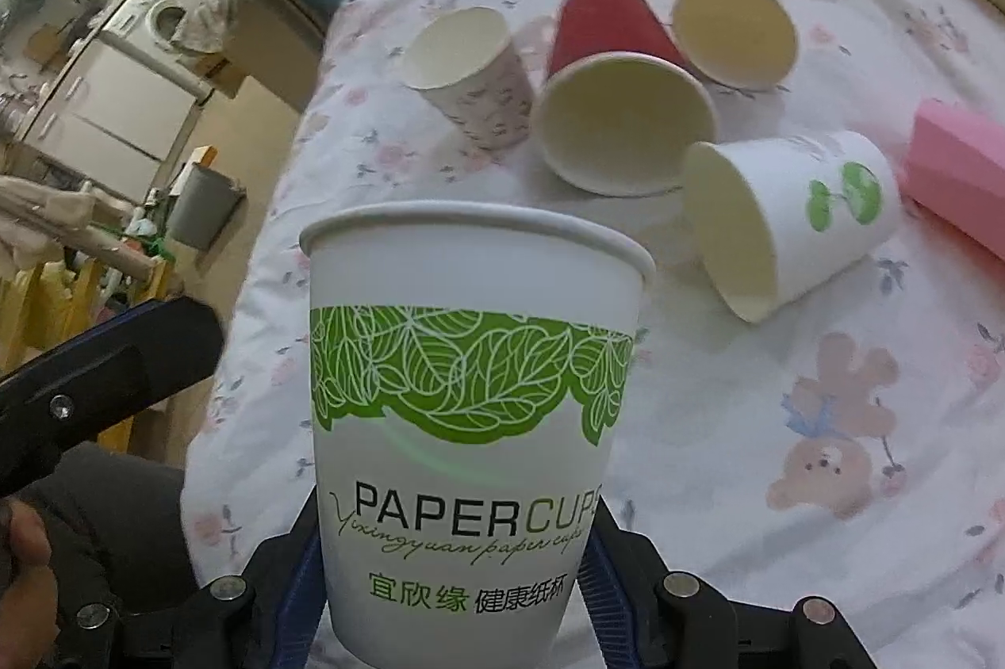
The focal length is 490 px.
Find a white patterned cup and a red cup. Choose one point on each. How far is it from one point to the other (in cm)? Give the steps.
White patterned cup: at (466, 394), depth ≈ 7.0 cm
Red cup: at (603, 14), depth ≈ 18.6 cm
Offset in the image plane ≈ 19.3 cm
Depth offset = 18.6 - 7.0 = 11.6 cm
Total distance = √(offset in the image plane² + depth offset²) = √(19.3² + 11.6²) = 22.5 cm
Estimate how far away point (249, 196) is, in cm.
141.4
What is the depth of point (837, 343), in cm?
15.7
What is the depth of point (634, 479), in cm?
18.9
